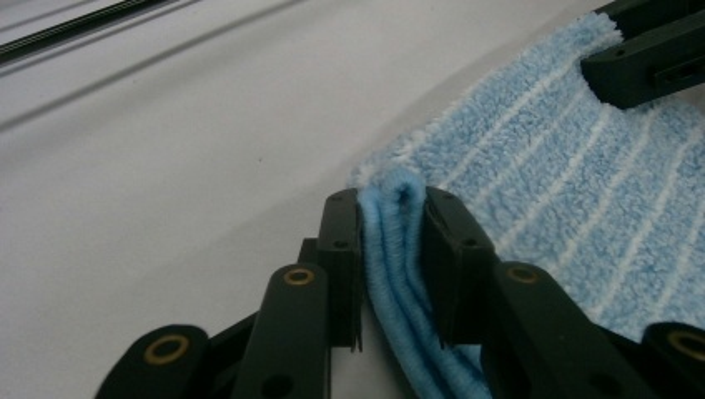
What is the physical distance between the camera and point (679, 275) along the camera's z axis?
0.098 m

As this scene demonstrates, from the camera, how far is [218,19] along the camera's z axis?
14.4cm

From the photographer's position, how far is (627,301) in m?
0.094

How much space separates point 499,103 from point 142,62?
0.415ft

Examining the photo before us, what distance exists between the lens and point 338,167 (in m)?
0.125

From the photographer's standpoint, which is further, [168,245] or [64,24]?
[64,24]

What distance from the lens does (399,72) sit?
0.483 feet

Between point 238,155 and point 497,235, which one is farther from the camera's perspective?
point 238,155

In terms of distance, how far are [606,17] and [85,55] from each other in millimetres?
192

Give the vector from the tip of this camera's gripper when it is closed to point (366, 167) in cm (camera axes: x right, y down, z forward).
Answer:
(-0.5, -1.8, 0.1)

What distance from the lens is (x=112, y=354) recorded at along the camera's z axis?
9.3 cm

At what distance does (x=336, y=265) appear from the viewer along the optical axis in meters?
0.070

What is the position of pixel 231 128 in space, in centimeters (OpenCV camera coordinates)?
(-4.2, -2.5, 12.5)

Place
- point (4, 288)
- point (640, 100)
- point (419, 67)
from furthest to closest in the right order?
point (419, 67), point (640, 100), point (4, 288)

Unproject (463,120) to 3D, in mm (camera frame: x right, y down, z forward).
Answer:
(33, -24, 110)

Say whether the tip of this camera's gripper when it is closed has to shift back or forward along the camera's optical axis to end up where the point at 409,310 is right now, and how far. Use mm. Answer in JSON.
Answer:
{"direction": "back", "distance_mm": 27}

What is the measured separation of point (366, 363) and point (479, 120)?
79mm

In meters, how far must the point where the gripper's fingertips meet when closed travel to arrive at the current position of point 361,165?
0.023

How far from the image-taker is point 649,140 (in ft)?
0.397

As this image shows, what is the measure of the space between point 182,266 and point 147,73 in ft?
0.241

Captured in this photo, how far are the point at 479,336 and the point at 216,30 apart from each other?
0.141 metres

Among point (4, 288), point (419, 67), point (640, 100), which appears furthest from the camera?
point (419, 67)

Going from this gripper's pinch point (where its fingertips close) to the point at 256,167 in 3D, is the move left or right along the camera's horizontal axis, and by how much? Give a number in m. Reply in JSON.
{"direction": "left", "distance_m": 0.042}

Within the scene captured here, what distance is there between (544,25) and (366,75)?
0.324 feet

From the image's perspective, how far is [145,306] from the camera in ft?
0.323

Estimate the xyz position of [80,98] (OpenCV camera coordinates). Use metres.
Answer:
(-0.092, -0.034, 0.121)

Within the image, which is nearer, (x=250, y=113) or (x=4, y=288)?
(x=4, y=288)
